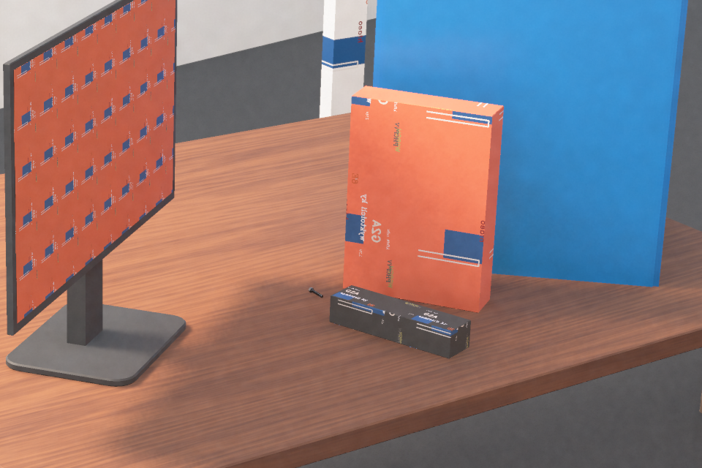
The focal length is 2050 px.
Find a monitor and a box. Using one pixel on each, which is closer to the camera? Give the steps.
Monitor: pixel (88, 186), depth ~ 246.9 cm
Box: pixel (422, 197), depth ~ 272.1 cm
Depths: 246.9 < 272.1
Closer: monitor
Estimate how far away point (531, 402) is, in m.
4.045
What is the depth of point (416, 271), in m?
2.759
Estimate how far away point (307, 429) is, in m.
2.385
